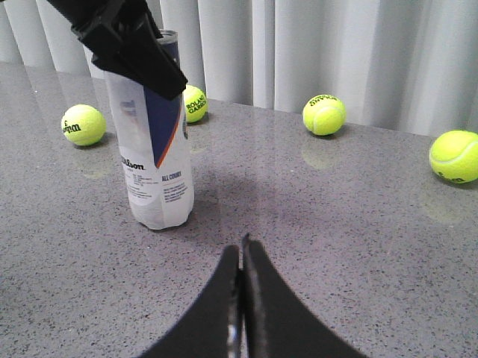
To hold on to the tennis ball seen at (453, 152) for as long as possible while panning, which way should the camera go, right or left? right
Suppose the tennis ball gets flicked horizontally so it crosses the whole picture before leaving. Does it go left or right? left
